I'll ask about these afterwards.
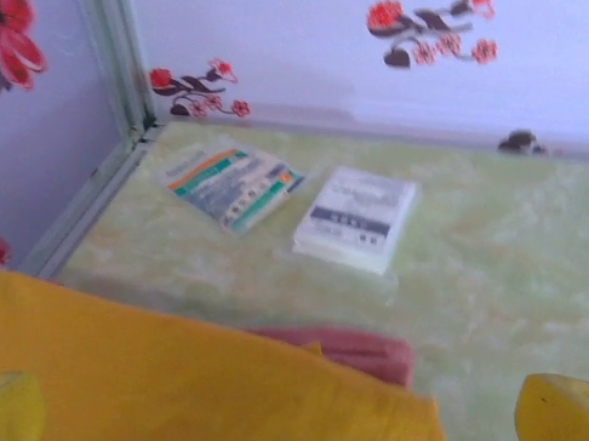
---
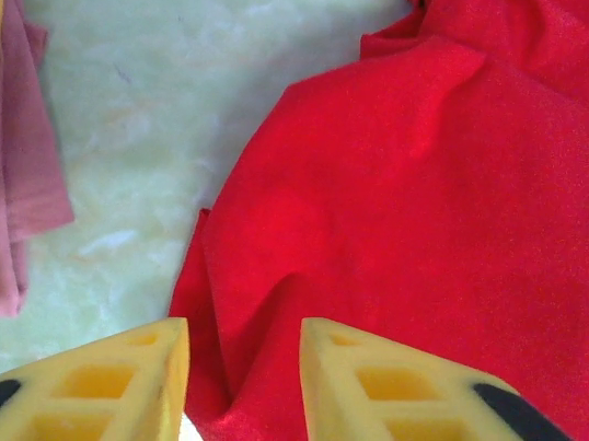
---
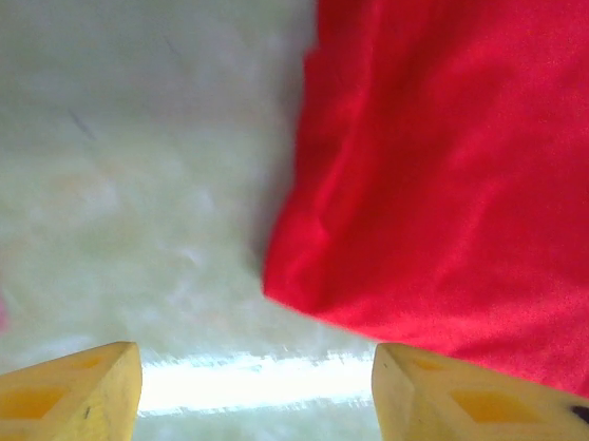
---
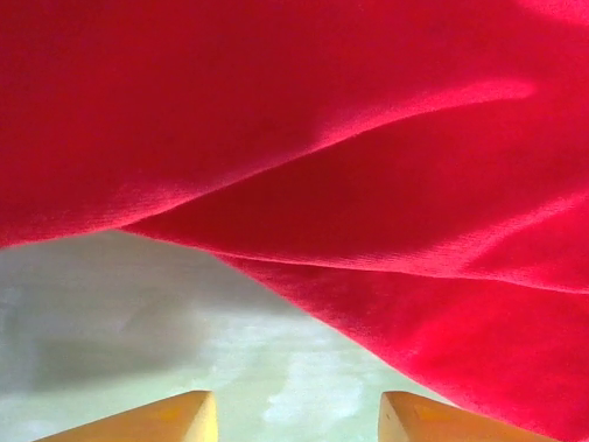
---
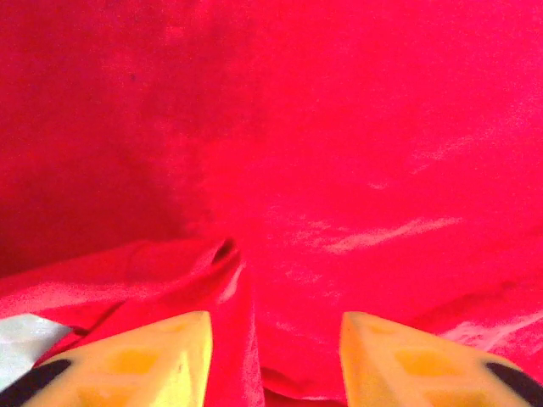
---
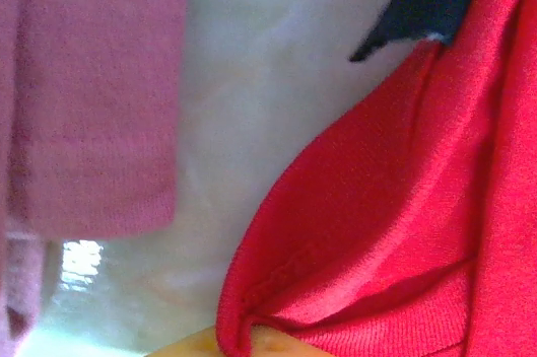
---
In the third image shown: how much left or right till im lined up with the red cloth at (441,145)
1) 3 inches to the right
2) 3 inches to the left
1
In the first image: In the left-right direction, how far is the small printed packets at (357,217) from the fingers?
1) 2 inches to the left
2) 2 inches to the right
2
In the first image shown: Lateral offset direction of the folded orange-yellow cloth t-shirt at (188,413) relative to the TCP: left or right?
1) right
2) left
2
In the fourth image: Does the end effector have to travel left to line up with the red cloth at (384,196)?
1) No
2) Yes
1
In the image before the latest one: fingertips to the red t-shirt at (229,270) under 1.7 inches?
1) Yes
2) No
2
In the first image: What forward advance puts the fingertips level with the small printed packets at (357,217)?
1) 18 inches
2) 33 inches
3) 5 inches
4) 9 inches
4
